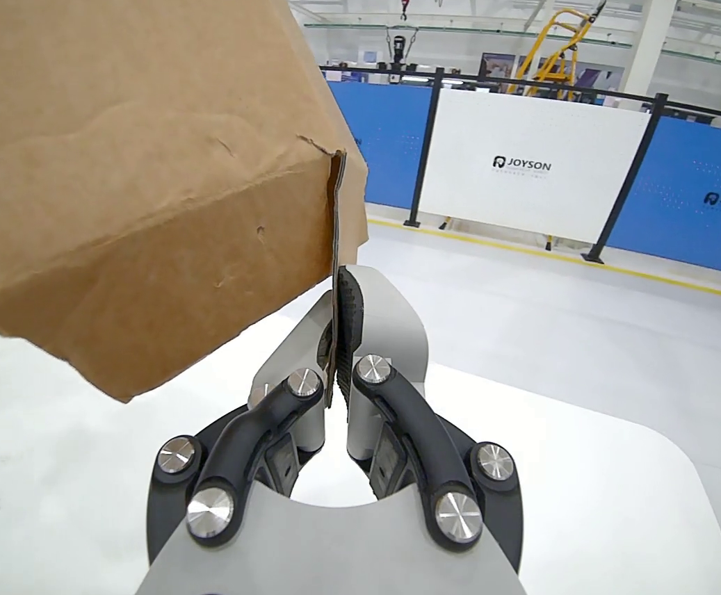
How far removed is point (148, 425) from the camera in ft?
1.092

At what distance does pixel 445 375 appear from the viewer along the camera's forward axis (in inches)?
17.17

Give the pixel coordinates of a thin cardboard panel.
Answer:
(336, 318)

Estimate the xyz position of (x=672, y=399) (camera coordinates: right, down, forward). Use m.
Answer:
(1.294, 0.433, 1.396)

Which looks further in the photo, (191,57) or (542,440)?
(542,440)

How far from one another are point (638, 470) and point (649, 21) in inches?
123.14

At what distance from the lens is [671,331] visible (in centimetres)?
184.1

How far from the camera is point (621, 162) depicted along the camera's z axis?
2303 millimetres

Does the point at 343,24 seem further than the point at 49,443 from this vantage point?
Yes

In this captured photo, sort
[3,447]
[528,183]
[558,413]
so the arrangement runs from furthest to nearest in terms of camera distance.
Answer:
[528,183] > [558,413] > [3,447]

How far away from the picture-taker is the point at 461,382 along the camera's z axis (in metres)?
0.428

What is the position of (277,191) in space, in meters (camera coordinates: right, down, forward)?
(-0.028, -0.031, 0.103)

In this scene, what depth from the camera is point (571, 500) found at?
312mm

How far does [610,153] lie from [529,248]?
2.746ft

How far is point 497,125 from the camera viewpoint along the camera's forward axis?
2.436 metres

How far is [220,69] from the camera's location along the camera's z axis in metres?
0.094

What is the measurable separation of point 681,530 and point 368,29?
5859 mm

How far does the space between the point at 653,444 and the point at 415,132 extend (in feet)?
8.738
